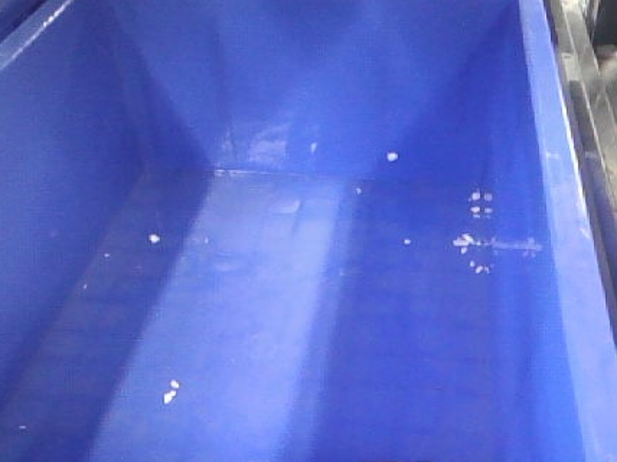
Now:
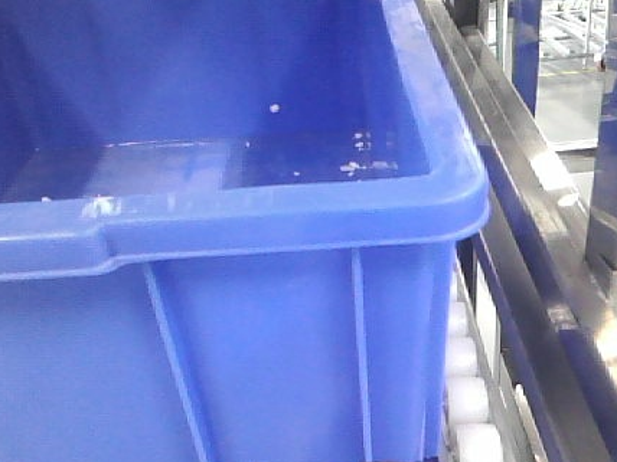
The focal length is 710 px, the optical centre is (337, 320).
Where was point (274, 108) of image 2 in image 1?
[392, 156]
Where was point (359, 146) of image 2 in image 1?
[476, 211]
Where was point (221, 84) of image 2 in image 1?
[341, 127]
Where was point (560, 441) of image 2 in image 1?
out of view
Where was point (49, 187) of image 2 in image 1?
[157, 221]
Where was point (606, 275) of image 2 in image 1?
out of view
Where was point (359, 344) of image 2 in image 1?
out of view
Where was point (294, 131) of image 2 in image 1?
[409, 180]
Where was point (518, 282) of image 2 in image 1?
out of view
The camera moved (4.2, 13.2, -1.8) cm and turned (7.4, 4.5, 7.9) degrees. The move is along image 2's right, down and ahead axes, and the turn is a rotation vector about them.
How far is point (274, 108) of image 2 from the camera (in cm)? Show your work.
In image 1: (392, 156)
Lens distortion: small
With the camera's turn undone = (392, 156) rotated by (-7.4, -4.5, -7.9) degrees = (319, 248)
Disparity in y = 248 - 108 = 140 px
Pixels from centre = 248 - 320 = -72 px
Depth = (focal length * move down - pixels from centre * move ahead) / disparity = (710 * 13.2 - (-72) * (-1.8)) / 140 = (9372 - 129.6) / 140 = 9242.4 / 140 = 66.0 cm
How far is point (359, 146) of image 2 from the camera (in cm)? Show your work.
In image 1: (476, 211)
Lens distortion: small
With the camera's turn undone = (476, 211) rotated by (-7.4, -4.5, -7.9) degrees = (408, 290)
Disparity in y = 290 - 146 = 144 px
Pixels from centre = 290 - 320 = -30 px
Depth = (focal length * move down - pixels from centre * move ahead) / disparity = (710 * 13.2 - (-30) * (-1.8)) / 144 = (9372 - 54) / 144 = 9318 / 144 = 64.7 cm
